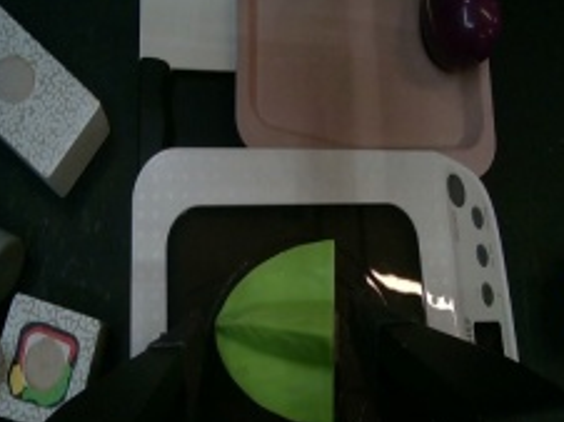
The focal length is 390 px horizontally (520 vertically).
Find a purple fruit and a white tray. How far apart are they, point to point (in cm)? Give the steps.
Purple fruit: pixel (462, 1), depth ≈ 19.7 cm
White tray: pixel (180, 188), depth ≈ 16.2 cm
Offset in the image plane ≈ 15.5 cm
Depth offset = 19.7 - 16.2 = 3.5 cm
Total distance = √(offset in the image plane² + depth offset²) = √(15.5² + 3.5²) = 15.9 cm
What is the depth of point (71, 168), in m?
0.17
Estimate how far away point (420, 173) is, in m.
0.18
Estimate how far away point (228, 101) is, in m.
0.20
